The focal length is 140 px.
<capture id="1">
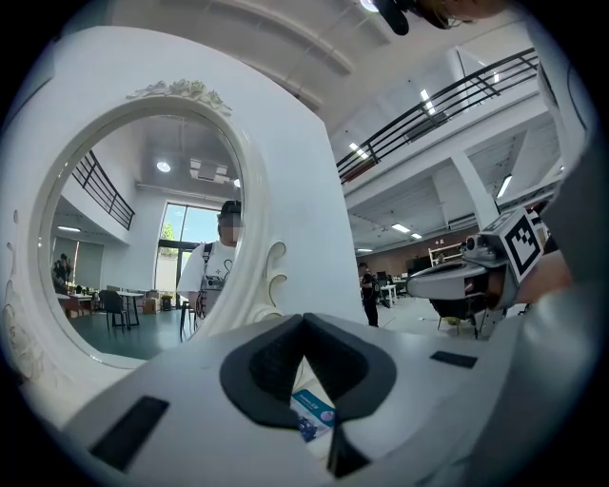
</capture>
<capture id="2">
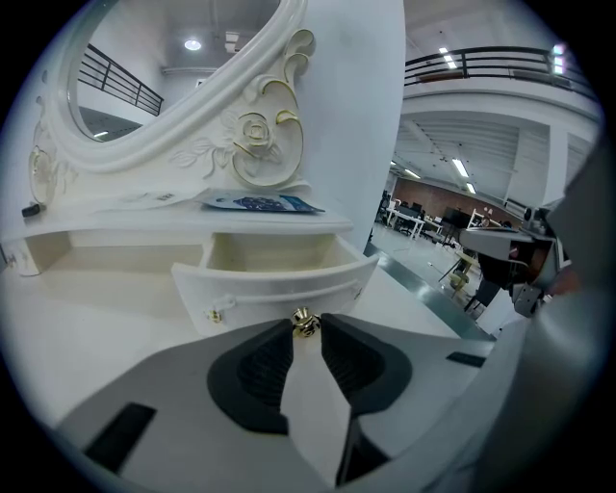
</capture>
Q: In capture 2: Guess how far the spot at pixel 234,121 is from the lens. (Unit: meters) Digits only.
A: 0.16
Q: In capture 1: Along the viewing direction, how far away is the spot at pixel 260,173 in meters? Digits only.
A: 0.29
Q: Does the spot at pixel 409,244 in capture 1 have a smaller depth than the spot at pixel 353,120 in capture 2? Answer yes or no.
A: no
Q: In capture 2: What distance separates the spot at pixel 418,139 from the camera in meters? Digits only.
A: 2.31
